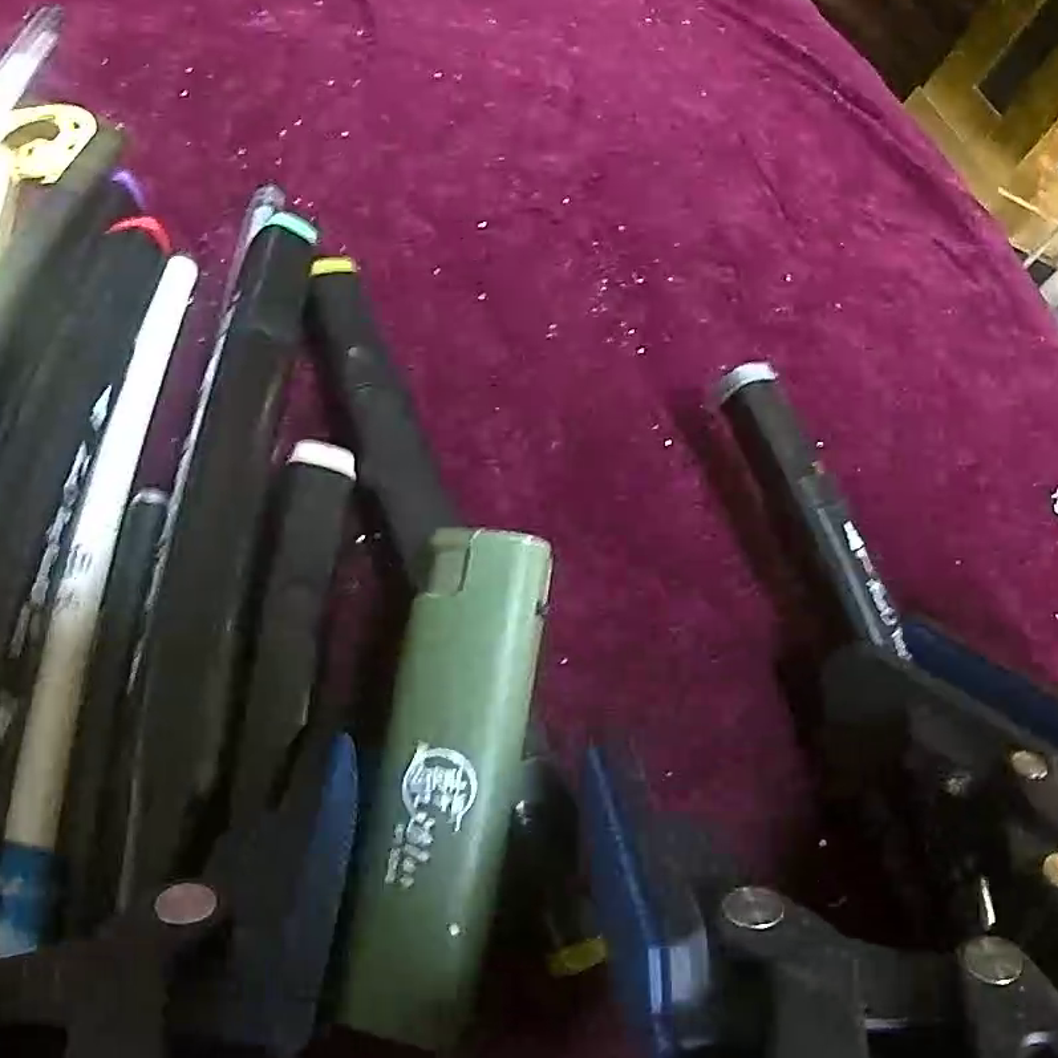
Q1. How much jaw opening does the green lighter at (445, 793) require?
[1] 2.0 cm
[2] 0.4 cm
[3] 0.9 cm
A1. 1

